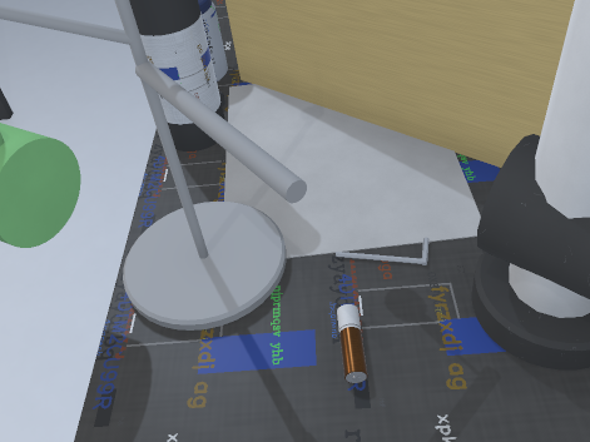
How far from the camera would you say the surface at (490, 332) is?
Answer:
About 480 mm
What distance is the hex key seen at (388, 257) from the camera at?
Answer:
About 554 mm
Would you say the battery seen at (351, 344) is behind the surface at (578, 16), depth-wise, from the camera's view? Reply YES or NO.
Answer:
YES
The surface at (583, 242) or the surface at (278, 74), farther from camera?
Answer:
The surface at (278, 74)
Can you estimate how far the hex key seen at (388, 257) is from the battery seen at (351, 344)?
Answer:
About 110 mm
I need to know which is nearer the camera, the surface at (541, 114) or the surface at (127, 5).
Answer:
The surface at (127, 5)
